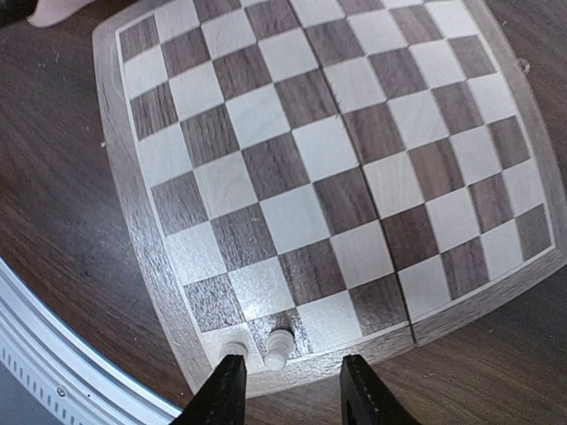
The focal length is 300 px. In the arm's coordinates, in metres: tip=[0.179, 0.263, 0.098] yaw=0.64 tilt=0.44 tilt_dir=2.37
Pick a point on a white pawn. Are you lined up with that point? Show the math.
White pawn: at (280, 340)
Going straight down, the gripper lands at: (301, 311)
Gap right in the image ≈ -0.012 m
Gap up in the image ≈ -0.016 m
Image right, in the arm's axes = (cos(yaw), sin(yaw)) = (cos(0.64), sin(0.64)) = (0.802, 0.597)
Image up, in the arm's axes = (-sin(yaw), cos(yaw)) = (-0.597, 0.802)
Move = gap right * image right + gap up * image up = -0.012 * (0.802, 0.597) + (-0.016) * (-0.597, 0.802) = (0.000, -0.020) m
Goal = tip + move = (0.179, 0.263) + (0.000, -0.020) = (0.179, 0.243) m
Distance to move = sqrt(0.000^2 + (-0.020)^2) = 0.02000 m
Lined up (within 0.02 m)? 0.02000 >= 0.02, so no
